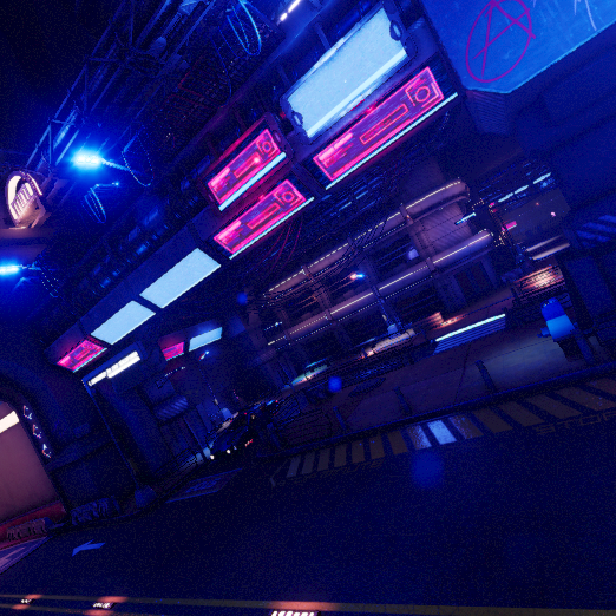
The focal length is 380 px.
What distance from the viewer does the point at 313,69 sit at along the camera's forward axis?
446 inches

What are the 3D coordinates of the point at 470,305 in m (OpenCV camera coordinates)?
(12.46, -0.08, 30.42)

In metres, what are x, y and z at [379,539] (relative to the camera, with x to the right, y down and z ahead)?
(1.51, 5.01, 7.89)

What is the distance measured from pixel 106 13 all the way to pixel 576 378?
171 ft

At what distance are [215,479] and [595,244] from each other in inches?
683

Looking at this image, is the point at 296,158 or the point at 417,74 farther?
the point at 296,158

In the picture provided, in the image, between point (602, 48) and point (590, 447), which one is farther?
point (602, 48)

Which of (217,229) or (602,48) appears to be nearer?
(602,48)

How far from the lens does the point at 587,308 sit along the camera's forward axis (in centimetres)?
1224

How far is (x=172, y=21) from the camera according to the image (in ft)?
66.0

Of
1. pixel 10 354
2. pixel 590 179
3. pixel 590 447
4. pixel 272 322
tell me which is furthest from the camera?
pixel 272 322

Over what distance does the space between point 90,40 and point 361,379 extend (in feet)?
146

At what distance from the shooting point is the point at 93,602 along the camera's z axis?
1079cm

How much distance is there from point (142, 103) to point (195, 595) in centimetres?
5162

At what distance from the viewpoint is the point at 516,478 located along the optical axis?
796cm

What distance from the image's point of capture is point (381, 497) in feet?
31.1

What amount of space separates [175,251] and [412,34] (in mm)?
10839

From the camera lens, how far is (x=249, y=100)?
13529 millimetres

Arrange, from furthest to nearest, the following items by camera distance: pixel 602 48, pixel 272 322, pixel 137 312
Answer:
pixel 272 322 > pixel 137 312 > pixel 602 48

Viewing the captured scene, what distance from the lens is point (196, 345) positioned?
3350 centimetres

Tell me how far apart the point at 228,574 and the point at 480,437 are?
7546mm

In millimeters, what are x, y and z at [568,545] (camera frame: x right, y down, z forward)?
(3988, 3688, 5862)

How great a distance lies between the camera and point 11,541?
1001 inches
